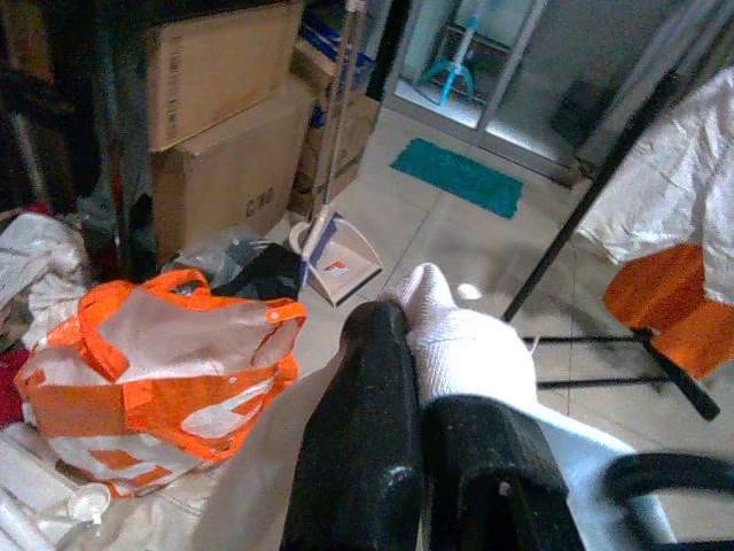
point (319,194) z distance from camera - 128.6 centimetres
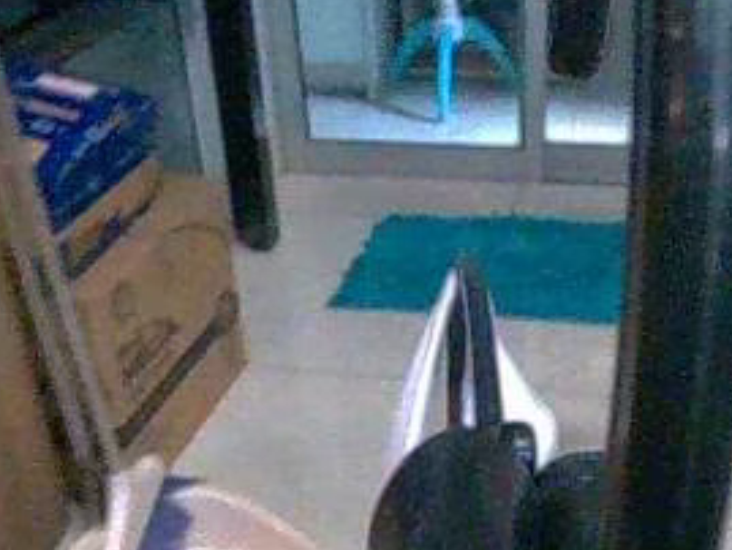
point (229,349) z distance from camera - 156.3 centimetres
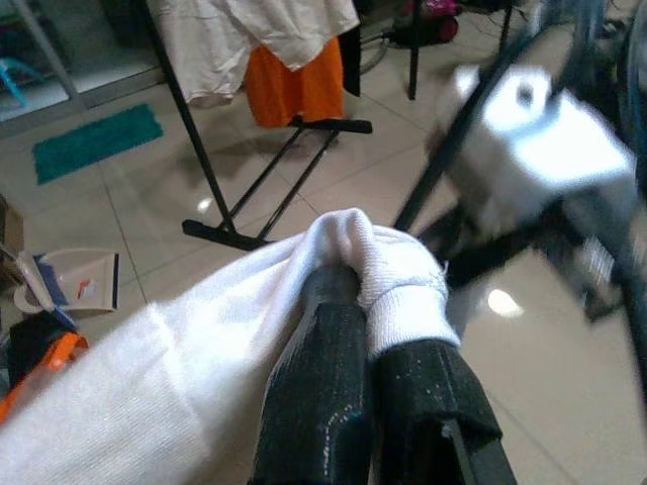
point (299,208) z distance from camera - 126.9 centimetres
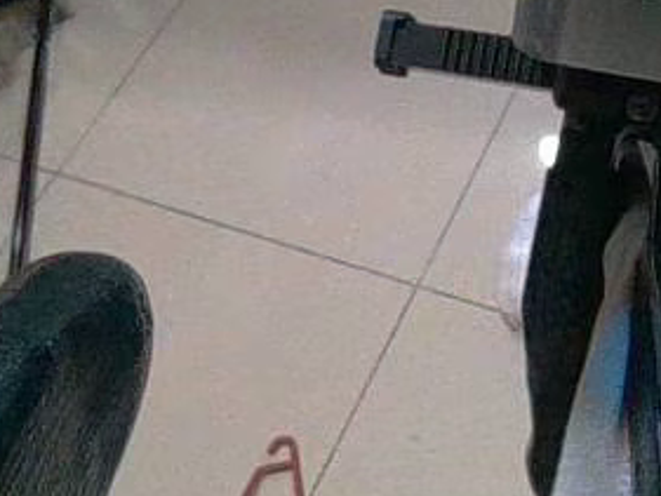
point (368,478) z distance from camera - 93.6 centimetres
